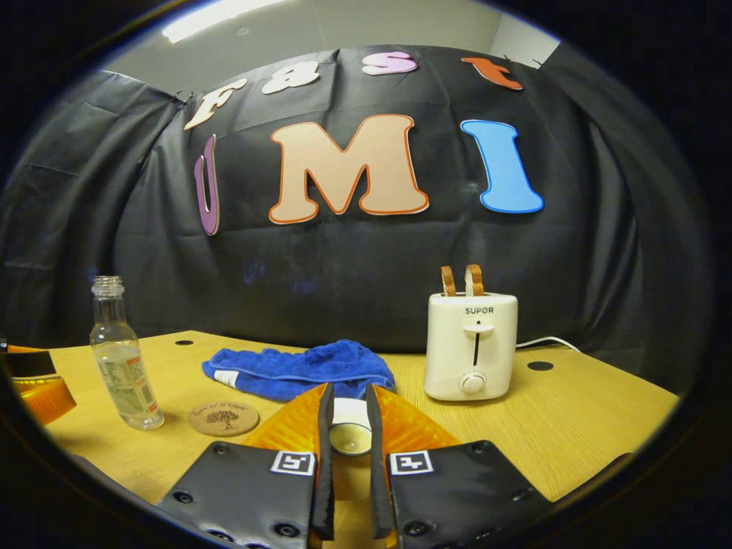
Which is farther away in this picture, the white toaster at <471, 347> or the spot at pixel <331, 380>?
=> spot at pixel <331, 380>
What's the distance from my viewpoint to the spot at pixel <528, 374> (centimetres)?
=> 34.5
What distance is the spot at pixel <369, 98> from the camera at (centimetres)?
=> 52.7
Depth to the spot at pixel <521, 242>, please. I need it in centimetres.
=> 46.3
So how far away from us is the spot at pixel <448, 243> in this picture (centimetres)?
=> 50.4
